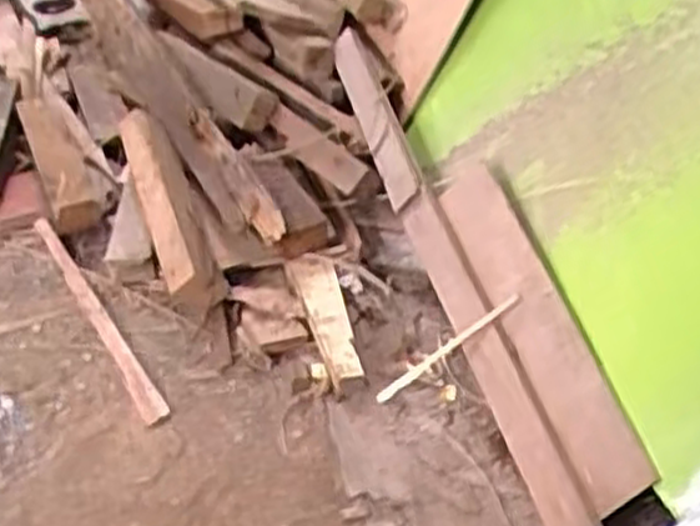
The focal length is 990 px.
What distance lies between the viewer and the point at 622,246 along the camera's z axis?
1018 millimetres

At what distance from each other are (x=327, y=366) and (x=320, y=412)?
2.21 inches

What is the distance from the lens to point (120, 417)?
1.038 meters

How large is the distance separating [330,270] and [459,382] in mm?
220

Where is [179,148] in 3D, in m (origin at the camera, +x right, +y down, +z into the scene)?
(-0.214, -0.144, 1.246)

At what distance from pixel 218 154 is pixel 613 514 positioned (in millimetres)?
648

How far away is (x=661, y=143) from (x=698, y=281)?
0.568 feet

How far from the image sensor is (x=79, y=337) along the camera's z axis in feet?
3.712

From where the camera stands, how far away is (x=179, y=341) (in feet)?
3.706

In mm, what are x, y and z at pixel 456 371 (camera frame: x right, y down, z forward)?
(118, 121, 1107)

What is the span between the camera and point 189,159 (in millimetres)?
1242

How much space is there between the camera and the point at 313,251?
1.219 metres

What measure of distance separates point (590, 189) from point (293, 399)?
1.293ft

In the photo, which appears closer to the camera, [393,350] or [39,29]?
[393,350]

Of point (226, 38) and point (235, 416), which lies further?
point (226, 38)

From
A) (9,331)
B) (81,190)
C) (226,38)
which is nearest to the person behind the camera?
(9,331)

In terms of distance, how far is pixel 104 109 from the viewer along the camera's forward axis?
4.754 ft

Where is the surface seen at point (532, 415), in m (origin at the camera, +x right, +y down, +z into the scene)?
(0.182, 0.152, 0.991)

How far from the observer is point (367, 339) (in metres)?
1.153

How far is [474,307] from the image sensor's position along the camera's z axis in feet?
3.666

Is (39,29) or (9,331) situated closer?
(9,331)

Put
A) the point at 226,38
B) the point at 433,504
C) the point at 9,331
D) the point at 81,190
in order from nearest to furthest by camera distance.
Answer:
1. the point at 433,504
2. the point at 9,331
3. the point at 81,190
4. the point at 226,38

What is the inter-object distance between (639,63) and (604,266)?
258 mm
